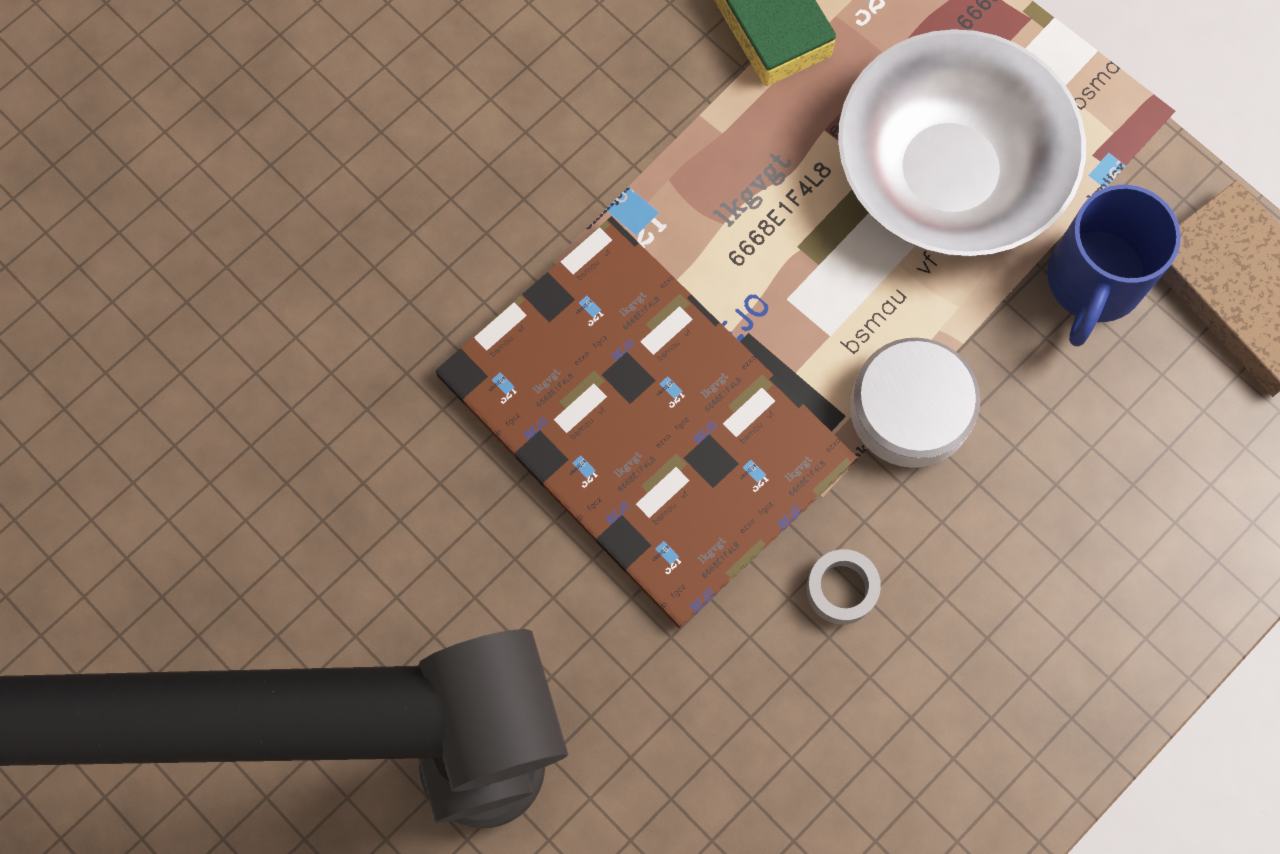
Please tell me the depth of the book at x=646, y=420 as seen from the camera. (in mm) Roughly is fine. Use a full sentence. The picture puts the book at x=646, y=420 at a depth of 1124 mm.
What is the depth value of point x=30, y=147, in mm? Roughly is fine. Use a full sentence. Point x=30, y=147 is at a depth of 1200 mm.
how far between the bowl at x=962, y=142 and point x=897, y=289
(in mm) Roughly is fine. Use a full sentence. The direct distance between the bowl at x=962, y=142 and point x=897, y=289 works out to 123 mm.
distance point x=30, y=147 and the book at x=646, y=420
(in mm) Roughly is fine. Use a full sentence. Point x=30, y=147 and the book at x=646, y=420 sit about 497 mm from each other.
